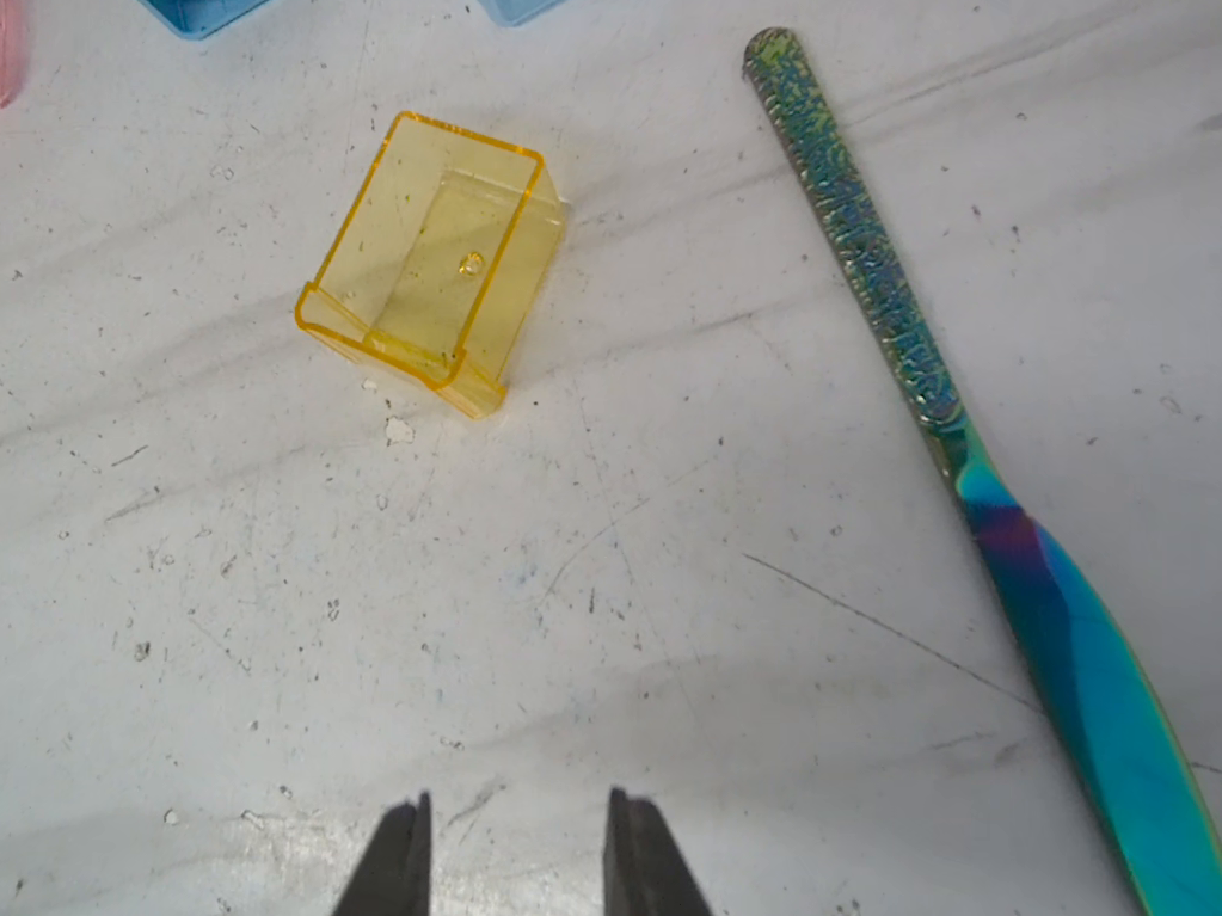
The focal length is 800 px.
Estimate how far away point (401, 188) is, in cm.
22.0
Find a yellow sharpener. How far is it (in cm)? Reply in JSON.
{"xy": [419, 301], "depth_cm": 22.7}
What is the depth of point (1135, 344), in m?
0.175
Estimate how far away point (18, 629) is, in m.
0.244
